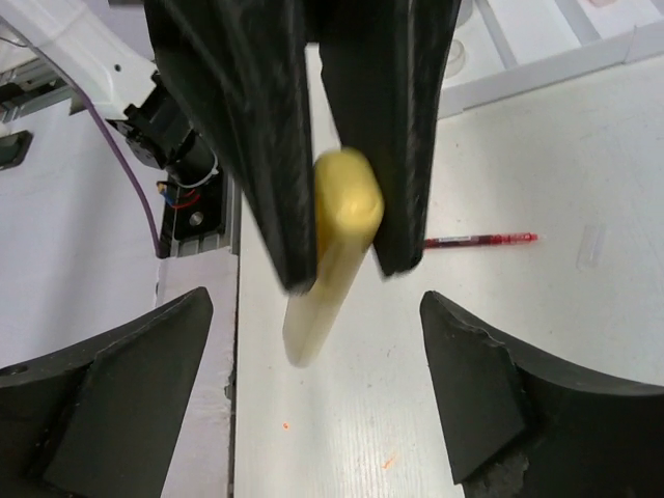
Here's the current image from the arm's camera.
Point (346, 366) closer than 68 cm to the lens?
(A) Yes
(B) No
A
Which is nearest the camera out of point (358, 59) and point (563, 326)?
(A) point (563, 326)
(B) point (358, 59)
B
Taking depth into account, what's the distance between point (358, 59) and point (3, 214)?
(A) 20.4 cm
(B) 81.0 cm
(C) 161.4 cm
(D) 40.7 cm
B
